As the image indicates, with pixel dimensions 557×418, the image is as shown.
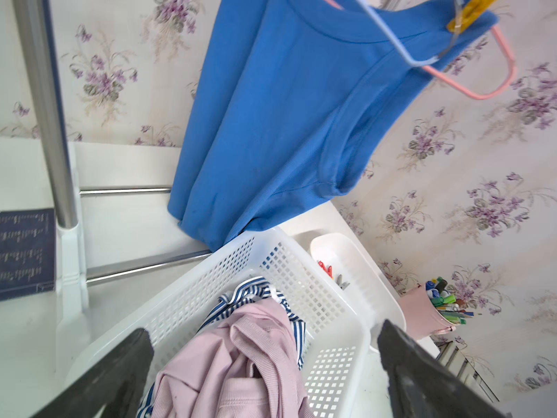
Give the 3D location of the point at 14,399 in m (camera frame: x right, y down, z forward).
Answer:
(-0.290, 0.195, 0.244)

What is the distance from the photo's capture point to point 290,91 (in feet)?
0.907

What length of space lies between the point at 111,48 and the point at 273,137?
15.70 inches

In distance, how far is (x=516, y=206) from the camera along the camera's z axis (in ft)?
1.815

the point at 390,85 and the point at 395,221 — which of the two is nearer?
the point at 390,85

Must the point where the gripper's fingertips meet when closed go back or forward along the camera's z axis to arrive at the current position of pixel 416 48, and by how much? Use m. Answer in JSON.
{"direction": "forward", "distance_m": 0.095}

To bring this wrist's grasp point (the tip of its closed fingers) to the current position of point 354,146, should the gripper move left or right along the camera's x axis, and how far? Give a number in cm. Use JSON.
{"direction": "right", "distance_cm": 8.4}

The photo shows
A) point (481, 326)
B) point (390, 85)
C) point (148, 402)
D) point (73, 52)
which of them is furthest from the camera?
point (481, 326)

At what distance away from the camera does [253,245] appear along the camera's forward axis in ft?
1.460

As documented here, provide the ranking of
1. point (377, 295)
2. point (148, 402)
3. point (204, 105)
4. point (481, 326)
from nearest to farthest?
point (148, 402)
point (204, 105)
point (377, 295)
point (481, 326)

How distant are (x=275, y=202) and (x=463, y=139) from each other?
57.2 cm

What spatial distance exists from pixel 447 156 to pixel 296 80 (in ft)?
1.837

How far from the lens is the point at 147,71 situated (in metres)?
0.492

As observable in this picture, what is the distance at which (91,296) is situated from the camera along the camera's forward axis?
0.329m

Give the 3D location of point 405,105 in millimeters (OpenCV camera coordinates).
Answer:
(112, -87, 214)

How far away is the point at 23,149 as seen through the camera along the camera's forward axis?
0.412 meters

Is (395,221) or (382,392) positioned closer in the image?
(382,392)

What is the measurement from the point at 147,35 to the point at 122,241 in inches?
15.01

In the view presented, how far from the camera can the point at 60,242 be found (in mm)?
320

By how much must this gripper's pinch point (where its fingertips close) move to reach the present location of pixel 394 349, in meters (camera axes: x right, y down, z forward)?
(0.047, -0.001, -0.008)

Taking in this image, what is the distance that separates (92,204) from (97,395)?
454 mm

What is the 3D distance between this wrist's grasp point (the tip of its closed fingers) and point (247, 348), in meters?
0.242

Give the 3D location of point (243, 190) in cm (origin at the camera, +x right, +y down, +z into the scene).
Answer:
(-5.3, -2.6, 34.8)

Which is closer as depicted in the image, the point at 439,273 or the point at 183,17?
the point at 183,17

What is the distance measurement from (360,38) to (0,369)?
0.505 metres

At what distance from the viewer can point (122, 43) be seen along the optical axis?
0.436 m

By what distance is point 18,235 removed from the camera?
1.060ft
